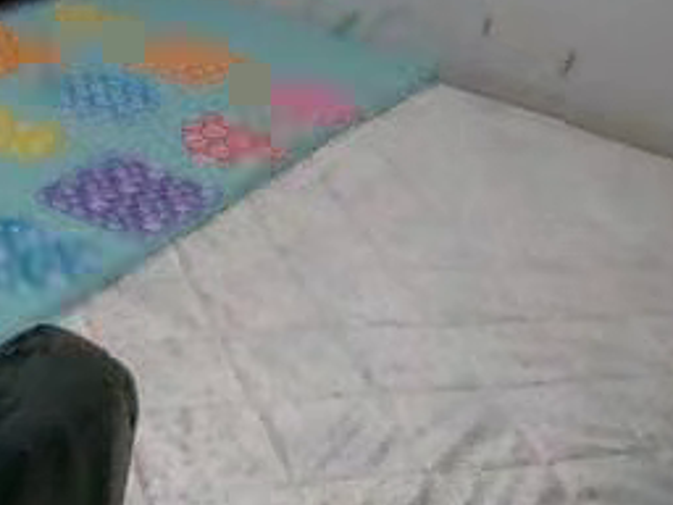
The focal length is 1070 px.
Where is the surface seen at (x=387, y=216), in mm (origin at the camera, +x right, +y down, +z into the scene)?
(53, -34, 1104)

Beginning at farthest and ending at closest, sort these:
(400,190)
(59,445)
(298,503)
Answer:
(400,190), (298,503), (59,445)

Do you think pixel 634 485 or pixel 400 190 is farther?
pixel 400 190

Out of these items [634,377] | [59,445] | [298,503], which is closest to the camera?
[59,445]

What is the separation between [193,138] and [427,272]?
32.8cm

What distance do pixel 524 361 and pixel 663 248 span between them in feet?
1.082

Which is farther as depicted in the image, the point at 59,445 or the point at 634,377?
the point at 634,377

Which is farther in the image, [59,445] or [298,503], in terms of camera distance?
[298,503]

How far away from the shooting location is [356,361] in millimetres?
861

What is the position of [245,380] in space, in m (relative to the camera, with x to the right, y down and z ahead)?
(-0.069, 0.098, 0.817)

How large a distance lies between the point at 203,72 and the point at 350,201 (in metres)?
0.338

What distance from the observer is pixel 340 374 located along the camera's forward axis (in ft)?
2.764

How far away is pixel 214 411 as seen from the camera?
778 mm

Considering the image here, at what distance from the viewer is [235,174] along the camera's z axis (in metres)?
1.129

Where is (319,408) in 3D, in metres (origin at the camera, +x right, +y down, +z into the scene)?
(-0.013, 0.118, 0.799)

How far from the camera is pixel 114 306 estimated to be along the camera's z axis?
88.5cm

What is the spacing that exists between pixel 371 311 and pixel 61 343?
84.5 centimetres

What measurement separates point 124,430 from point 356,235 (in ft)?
3.148

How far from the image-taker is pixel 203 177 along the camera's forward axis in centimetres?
111.1

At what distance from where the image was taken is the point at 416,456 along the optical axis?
2.504ft

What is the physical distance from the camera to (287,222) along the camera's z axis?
1.058 m

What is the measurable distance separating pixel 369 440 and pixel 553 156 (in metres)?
0.657

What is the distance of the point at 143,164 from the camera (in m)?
1.112
